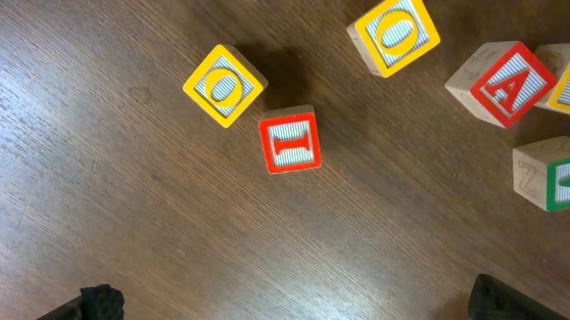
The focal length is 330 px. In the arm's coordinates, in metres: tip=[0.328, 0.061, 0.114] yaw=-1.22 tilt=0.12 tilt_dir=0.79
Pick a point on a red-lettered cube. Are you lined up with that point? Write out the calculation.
Red-lettered cube: pixel (288, 124)
Going straight down, the gripper lands at: (294, 171)
Offset right in the picture: about -0.003 m
Offset up in the picture: about 0.036 m
Picture right, in the arm's axes = (cos(yaw), sin(yaw)) = (cos(-1.22), sin(-1.22)) = (0.344, -0.939)
Picture up, in the arm's axes = (-sin(yaw), cos(yaw)) = (0.939, 0.344)
Move = offset right * picture right + offset up * picture up = -0.003 * (0.344, -0.939) + 0.036 * (0.939, 0.344) = (0.033, 0.015) m
New position = tip + move = (0.328, 0.061) + (0.033, 0.015) = (0.361, 0.076) m
Length of the move = sqrt(0.033^2 + 0.015^2) = 0.036 m
Lined up (within 0.02 m)? 0.036 >= 0.02, so no
